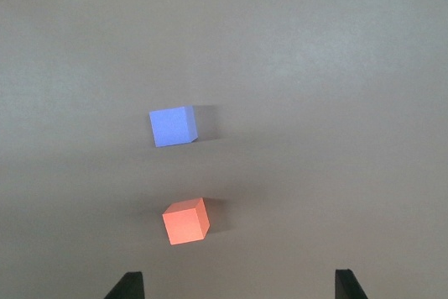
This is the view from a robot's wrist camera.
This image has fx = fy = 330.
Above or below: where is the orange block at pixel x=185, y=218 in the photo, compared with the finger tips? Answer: Above.
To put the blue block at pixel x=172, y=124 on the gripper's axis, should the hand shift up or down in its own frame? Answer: Up.
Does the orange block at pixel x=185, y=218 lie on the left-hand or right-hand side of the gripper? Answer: Left.
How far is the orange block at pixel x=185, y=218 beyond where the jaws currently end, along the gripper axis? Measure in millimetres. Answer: Roughly 403 millimetres.
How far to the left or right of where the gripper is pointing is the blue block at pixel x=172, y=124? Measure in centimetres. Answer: 13 centimetres left.
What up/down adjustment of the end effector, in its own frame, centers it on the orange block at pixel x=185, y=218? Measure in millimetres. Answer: 95 millimetres down.
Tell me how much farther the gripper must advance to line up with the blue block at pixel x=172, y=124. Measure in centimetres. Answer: Roughly 38 centimetres.
